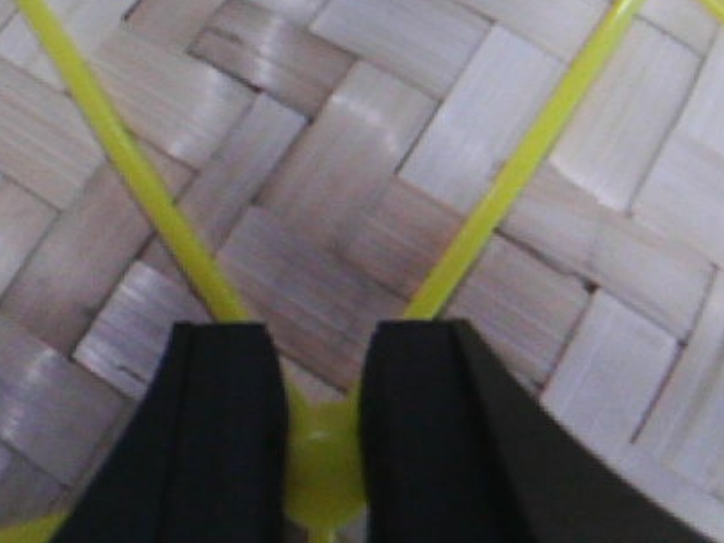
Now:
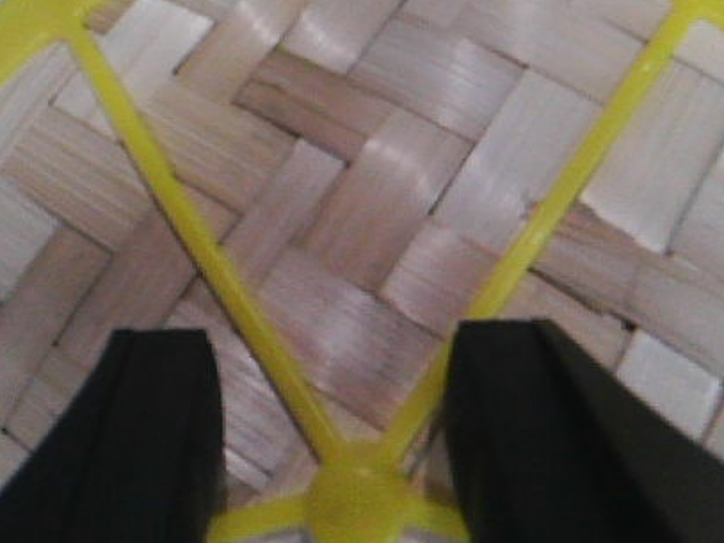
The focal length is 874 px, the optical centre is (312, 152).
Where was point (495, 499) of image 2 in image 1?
on the gripper
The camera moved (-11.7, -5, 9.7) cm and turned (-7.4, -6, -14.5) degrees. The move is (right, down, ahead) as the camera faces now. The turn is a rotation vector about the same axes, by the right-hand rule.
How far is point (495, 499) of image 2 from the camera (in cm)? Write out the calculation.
Match in image 1: it moves with the camera, so can't triangulate
Depth ≈ 9.1 cm
